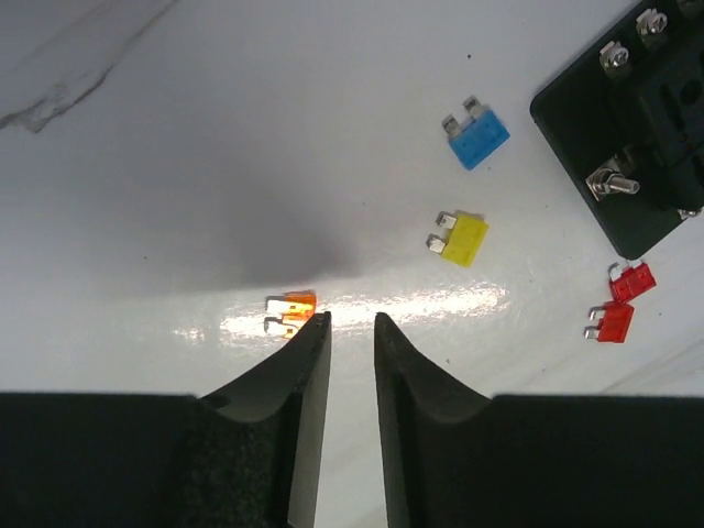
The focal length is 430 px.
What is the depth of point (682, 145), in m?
0.147
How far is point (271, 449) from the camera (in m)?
0.070
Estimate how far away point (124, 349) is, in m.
0.162
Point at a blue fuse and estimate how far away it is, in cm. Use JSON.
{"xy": [482, 134], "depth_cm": 15.2}
